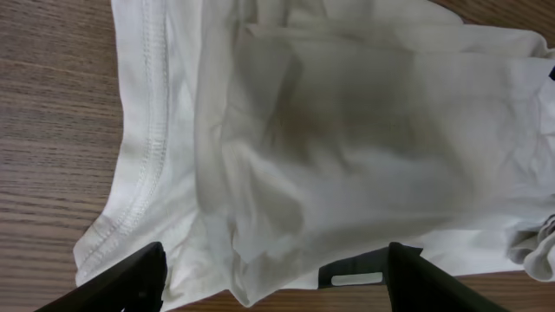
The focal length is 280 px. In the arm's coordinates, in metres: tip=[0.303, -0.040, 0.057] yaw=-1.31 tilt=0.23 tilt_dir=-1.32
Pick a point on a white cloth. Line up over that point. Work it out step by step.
White cloth: at (365, 107)
Spot straight below the gripper: (249, 168)
Gap right in the image: about 0.065 m
Gap up in the image: about 0.029 m
Image right, in the arm's axes = (cos(yaw), sin(yaw)) = (cos(-1.31), sin(-1.31)) = (0.258, -0.966)
Image up, in the arm's axes = (-sin(yaw), cos(yaw)) = (0.966, 0.258)
Move = gap right * image right + gap up * image up = 0.065 * (0.258, -0.966) + 0.029 * (0.966, 0.258) = (0.045, -0.055) m
Goal = tip + move = (0.303, -0.040) + (0.045, -0.055) = (0.348, -0.095) m
Distance to move = sqrt(0.045^2 + (-0.055)^2) = 0.071 m
Lined up already (within 0.02 m)? 0.071 >= 0.02, so no
